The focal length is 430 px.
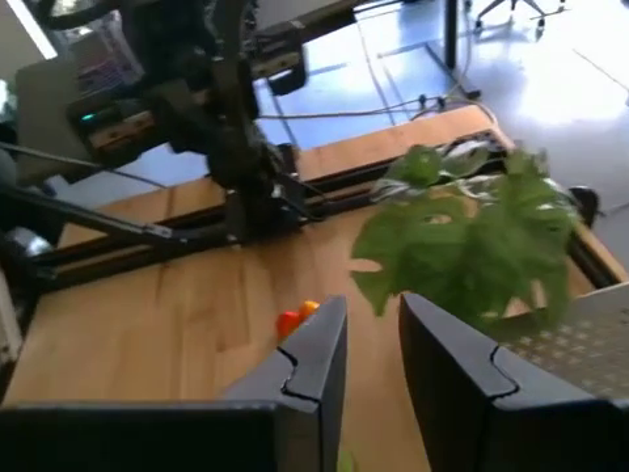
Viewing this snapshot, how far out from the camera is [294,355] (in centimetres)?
7.0

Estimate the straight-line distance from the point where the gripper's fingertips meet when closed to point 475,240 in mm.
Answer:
205

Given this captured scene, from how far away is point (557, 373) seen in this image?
0.29 metres

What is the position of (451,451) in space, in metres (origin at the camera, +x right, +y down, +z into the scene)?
(0.024, 0.037, 0.071)

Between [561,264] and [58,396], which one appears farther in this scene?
[58,396]

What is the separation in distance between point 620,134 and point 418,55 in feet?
4.27

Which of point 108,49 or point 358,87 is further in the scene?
point 358,87

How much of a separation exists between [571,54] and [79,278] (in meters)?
2.82

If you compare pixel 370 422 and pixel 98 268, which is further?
pixel 98 268

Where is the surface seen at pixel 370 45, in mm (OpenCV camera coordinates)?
(392, -1333, 2934)

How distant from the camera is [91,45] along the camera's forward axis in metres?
1.11

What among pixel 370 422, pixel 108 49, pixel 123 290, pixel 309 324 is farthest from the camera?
pixel 108 49

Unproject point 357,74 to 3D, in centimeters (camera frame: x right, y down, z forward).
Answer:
(27.2, -102.1, 265.8)

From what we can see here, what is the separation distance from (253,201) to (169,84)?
288 millimetres

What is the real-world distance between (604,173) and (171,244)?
185.6 cm

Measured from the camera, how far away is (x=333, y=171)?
2.330 ft

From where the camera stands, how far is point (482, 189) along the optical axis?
1.049 ft

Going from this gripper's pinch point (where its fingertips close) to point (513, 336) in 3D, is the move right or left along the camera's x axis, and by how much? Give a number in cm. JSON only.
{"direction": "right", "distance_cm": 13.3}

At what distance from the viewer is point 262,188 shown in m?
0.59

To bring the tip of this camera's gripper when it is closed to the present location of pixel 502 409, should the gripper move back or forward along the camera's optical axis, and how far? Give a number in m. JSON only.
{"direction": "back", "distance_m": 0.054}

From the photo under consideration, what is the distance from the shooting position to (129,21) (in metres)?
0.34

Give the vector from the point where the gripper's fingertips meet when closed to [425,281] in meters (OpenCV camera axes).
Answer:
(0.064, 0.014, 0.197)

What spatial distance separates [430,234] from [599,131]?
212.4 cm

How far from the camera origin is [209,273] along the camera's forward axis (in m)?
0.62

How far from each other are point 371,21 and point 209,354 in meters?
3.27

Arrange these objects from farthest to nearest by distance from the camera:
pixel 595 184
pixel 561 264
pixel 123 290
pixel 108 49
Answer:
pixel 595 184
pixel 108 49
pixel 123 290
pixel 561 264

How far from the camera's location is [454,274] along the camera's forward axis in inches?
11.69
